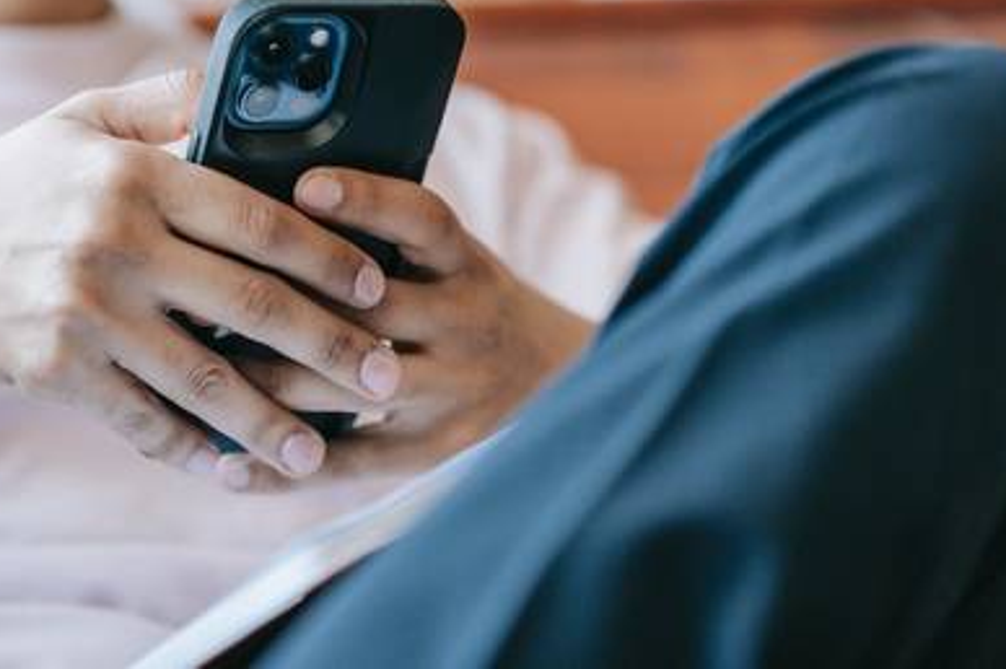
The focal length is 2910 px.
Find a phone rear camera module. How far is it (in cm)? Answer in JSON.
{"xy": [289, 71], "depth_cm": 88.9}
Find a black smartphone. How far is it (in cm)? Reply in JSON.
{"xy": [322, 105], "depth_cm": 89.9}
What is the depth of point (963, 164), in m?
0.773
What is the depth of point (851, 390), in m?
0.757
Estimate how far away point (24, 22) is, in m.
1.223
